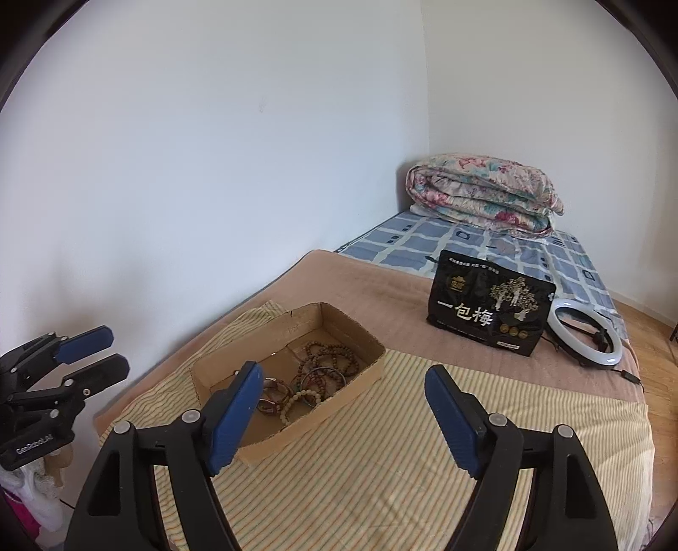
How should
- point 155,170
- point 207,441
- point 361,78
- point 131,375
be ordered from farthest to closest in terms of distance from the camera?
point 361,78 → point 131,375 → point 155,170 → point 207,441

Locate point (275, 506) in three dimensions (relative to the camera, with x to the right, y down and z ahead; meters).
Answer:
(-0.077, 0.253, 0.228)

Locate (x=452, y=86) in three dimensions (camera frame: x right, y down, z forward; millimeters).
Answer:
(666, -1234, 1073)

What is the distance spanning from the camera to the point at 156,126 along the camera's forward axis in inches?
11.59

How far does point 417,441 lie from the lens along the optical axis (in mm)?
297

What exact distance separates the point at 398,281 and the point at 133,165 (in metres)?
0.628

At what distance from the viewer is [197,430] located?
0.067 m

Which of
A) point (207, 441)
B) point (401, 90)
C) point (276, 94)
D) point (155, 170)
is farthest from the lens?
point (401, 90)

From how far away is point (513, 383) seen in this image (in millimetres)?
349

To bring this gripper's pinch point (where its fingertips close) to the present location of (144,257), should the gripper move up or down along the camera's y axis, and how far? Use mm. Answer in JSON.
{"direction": "up", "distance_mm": 104}

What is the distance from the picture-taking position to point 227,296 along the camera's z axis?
1.833 feet

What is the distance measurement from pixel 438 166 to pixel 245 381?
3.785ft

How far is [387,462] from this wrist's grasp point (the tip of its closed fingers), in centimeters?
23.5

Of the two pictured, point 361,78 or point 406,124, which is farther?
point 406,124

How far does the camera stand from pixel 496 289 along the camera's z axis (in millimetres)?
407

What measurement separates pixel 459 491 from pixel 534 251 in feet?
3.220

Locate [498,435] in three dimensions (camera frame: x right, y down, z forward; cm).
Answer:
(5.1, 4.5, 6.4)

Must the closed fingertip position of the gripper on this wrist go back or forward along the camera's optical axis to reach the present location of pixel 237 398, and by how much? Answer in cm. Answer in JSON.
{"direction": "back", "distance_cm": 4.1}

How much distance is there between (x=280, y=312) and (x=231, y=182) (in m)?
0.296

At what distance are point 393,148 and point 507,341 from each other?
95.3 cm

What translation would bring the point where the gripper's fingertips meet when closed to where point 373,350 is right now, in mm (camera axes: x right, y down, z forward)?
(49, 49, 262)

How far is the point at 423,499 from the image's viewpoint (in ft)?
0.742

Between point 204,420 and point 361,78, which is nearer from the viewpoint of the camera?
point 204,420

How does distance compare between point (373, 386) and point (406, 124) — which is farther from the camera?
point (406, 124)

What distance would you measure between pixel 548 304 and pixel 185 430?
0.508 m

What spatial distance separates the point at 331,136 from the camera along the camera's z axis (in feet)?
2.216

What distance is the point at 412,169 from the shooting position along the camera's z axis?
3.403 feet
